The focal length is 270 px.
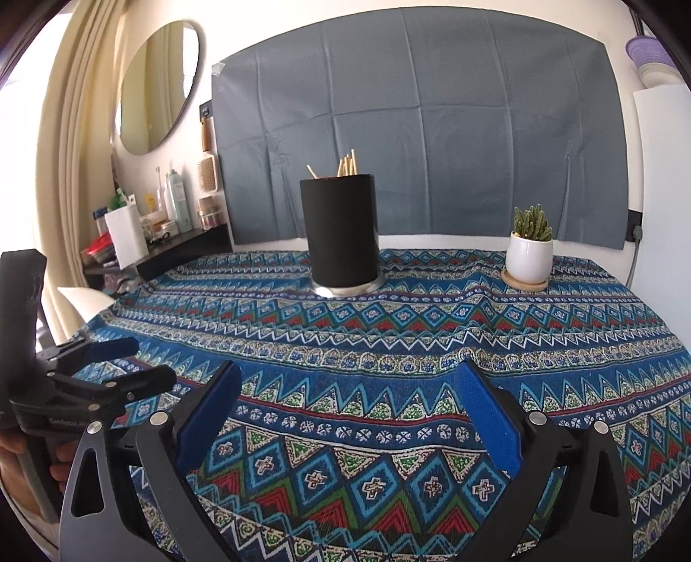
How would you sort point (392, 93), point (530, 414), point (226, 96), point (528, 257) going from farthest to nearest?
point (226, 96), point (392, 93), point (528, 257), point (530, 414)

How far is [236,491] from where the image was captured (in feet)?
0.41

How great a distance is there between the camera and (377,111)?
506 mm

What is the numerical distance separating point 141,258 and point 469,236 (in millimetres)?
823

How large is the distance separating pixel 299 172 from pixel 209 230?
0.32 m

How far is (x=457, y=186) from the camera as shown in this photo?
0.53m

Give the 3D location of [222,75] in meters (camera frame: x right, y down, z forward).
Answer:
(-0.369, -0.644, 0.547)

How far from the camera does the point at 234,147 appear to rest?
64.4cm

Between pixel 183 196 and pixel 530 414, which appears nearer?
pixel 530 414

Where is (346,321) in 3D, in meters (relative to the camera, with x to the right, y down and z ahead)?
(0.002, 0.040, 0.308)

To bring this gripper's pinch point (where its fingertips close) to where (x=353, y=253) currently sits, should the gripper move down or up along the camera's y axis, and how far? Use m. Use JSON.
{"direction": "up", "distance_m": 0.083}

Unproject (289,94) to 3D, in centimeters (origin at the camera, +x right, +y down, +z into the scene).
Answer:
(-14.1, -49.2, 53.9)

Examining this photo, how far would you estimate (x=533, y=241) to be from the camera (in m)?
0.30

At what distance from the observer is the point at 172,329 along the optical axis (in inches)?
12.75

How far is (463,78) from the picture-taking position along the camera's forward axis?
16.19 inches

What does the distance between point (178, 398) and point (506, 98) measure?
0.77 m

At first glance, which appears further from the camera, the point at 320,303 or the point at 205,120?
the point at 205,120

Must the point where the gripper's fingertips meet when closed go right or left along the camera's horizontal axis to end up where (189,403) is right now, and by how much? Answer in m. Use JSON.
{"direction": "left", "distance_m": 0.053}

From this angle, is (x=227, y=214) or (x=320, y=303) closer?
(x=320, y=303)

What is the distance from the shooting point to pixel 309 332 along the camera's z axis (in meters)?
0.30

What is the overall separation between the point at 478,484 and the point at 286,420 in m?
0.14

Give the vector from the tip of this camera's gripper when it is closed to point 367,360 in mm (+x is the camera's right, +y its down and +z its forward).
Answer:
(21, 31, 113)

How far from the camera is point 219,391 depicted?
0.09 m

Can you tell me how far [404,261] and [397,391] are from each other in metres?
0.31

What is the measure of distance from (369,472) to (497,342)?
18.4cm

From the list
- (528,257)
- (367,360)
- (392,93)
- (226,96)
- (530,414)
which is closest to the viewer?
(530,414)

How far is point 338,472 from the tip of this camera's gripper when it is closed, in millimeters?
82
